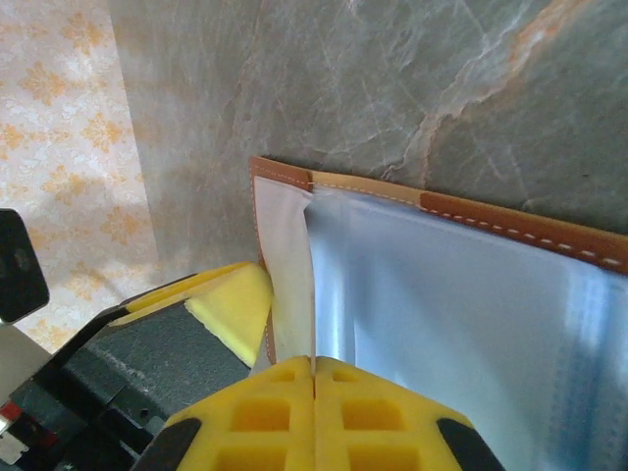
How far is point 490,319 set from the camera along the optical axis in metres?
0.072

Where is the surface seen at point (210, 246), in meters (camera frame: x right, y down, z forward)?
(-0.075, 0.010, 0.267)

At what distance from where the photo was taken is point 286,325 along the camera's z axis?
6.19 inches

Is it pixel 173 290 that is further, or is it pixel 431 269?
pixel 173 290

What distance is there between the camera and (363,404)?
7.1 centimetres

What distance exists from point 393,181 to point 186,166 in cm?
22.2

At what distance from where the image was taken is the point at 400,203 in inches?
3.63

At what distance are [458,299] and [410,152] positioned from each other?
0.035m

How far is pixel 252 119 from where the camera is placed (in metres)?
0.165

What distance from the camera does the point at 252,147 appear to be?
6.68 inches

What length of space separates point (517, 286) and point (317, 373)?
0.043 meters

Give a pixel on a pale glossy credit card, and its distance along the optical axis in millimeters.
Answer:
(441,325), 84 millimeters

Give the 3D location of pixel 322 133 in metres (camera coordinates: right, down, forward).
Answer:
(0.001, -0.031, 0.121)

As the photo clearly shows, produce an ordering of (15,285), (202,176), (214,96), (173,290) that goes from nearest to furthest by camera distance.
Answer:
(15,285)
(173,290)
(214,96)
(202,176)

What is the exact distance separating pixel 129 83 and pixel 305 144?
43.2cm

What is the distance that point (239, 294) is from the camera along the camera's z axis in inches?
5.86

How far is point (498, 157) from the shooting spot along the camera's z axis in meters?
0.071

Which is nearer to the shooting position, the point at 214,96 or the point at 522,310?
the point at 522,310
